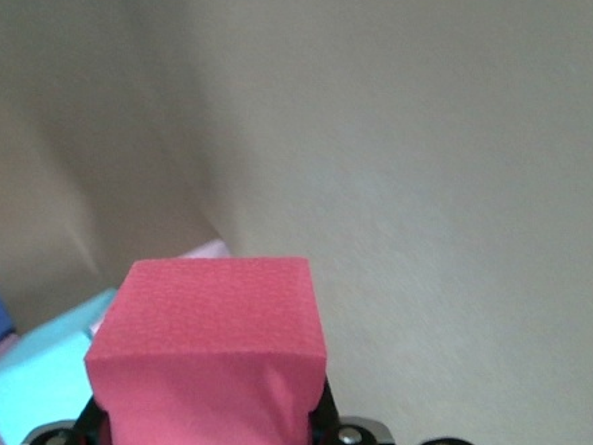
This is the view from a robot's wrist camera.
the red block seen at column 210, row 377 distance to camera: 4.8 in
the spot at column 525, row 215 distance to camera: 11.5 in
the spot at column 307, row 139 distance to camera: 10.8 in
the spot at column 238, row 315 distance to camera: 5.3 in
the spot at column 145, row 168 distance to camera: 10.7 in
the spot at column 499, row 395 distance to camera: 12.3 in
